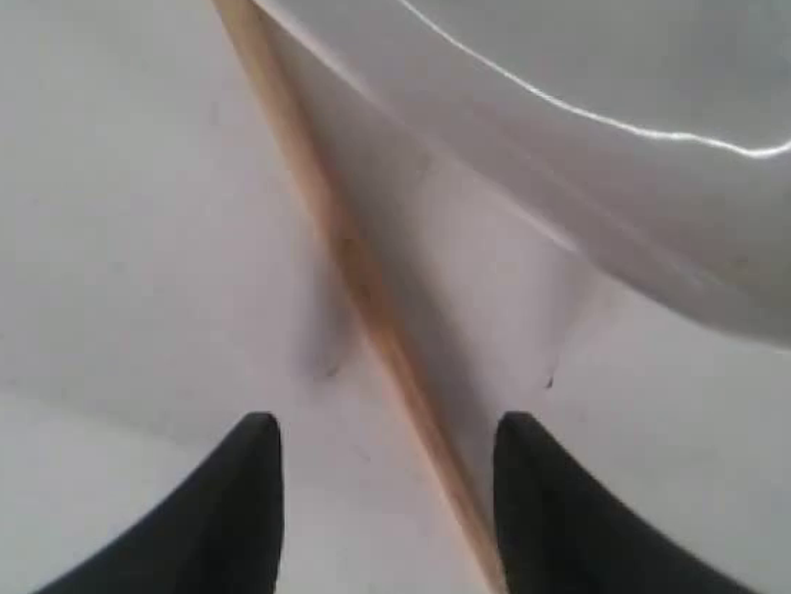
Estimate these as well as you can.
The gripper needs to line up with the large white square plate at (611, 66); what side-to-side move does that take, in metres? 0.044 m to the right
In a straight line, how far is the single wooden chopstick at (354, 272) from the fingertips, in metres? About 0.036 m
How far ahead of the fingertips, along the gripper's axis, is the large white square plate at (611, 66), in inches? About 1.8 in
